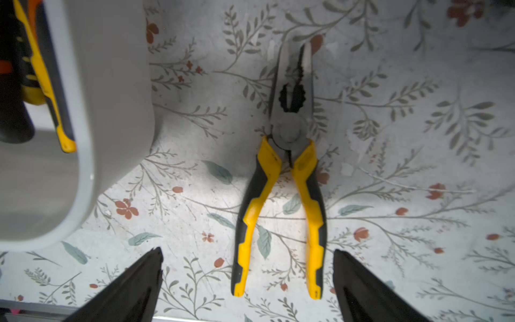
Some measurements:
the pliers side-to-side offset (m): right: 0.02
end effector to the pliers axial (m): 0.04
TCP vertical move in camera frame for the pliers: up
